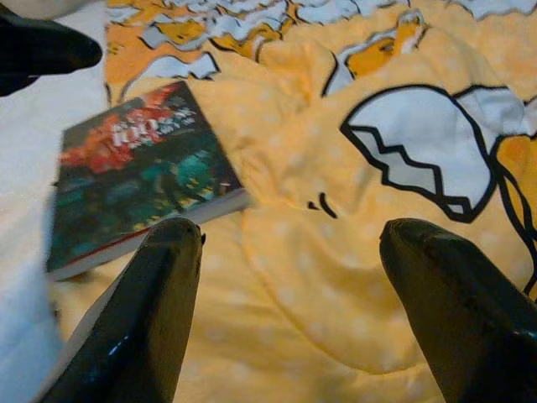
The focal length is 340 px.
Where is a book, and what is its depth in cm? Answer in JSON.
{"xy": [135, 185], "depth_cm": 26.7}
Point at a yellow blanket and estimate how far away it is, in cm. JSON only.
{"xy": [352, 253], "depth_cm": 21.8}
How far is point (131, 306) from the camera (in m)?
0.062
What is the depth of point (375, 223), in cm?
22.8
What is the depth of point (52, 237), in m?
0.246
